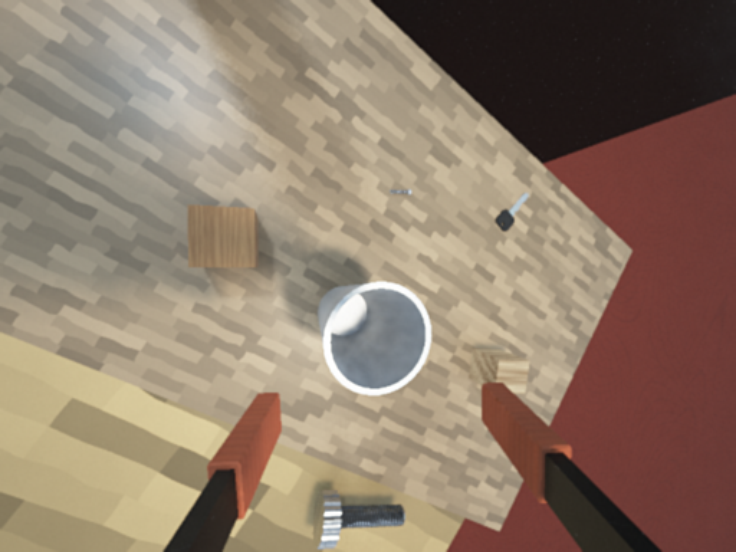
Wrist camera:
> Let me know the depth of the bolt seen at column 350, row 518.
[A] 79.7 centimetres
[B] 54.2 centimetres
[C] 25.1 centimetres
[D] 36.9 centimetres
C
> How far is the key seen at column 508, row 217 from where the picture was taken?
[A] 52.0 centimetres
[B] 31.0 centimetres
B
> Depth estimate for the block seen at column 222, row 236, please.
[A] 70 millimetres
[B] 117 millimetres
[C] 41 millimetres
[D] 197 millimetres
D
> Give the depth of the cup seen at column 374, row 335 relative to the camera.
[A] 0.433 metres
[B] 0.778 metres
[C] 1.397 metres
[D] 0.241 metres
D
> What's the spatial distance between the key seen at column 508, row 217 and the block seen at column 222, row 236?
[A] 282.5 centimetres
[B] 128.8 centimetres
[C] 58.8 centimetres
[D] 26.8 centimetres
D
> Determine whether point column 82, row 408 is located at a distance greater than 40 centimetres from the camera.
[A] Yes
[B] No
B
